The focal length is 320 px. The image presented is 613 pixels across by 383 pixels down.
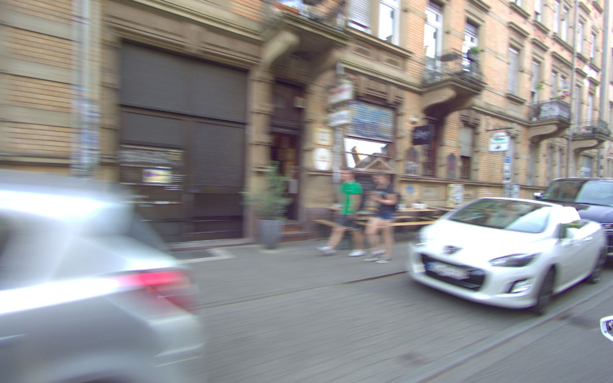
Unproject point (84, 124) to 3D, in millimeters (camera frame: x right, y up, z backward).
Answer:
(-3654, 1054, -5259)

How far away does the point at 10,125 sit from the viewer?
4763mm

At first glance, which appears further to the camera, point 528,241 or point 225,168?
point 225,168

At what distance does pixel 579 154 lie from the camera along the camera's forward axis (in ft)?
64.4

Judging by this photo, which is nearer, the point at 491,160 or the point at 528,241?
the point at 528,241

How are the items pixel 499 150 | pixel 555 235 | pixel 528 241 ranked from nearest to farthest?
1. pixel 528 241
2. pixel 555 235
3. pixel 499 150

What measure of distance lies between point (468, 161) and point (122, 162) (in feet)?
38.6

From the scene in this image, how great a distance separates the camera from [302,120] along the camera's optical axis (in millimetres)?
7822

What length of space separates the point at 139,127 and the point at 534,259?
6.60 metres

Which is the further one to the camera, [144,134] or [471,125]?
[471,125]

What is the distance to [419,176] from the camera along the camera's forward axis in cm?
1015

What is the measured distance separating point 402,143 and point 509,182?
218 inches

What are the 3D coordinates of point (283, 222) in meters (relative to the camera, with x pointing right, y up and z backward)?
(-0.56, -0.72, -7.50)

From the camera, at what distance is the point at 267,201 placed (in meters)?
6.51

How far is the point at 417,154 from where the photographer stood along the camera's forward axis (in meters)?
10.2

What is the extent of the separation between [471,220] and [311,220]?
379cm

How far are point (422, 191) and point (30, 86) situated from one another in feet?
32.8

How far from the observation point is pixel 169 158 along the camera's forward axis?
6.23m

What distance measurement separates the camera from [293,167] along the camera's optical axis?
833 cm

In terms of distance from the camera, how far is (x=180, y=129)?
6.32 meters

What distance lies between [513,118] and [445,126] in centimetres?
507

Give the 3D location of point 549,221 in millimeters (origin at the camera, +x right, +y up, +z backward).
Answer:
(3445, -407, -4484)

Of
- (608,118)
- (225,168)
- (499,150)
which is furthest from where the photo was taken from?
(608,118)
